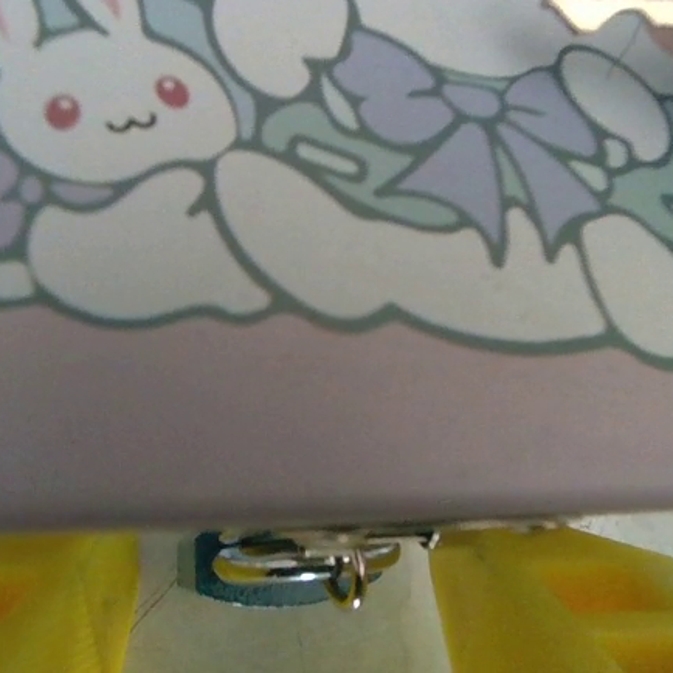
Report the horizontal and vertical correction that brings the gripper in line with the padlock seen at 255,596.
Left: 0.004 m, then down: 0.008 m
Up or down, and how much, to bring the fingers in line with the cartoon-print tin seen at 255,394 in the wrist camera picture?
Up: 0.042 m
For alignment with the cartoon-print tin seen at 255,394, what lateral step should the arm take?
Left: 0.003 m
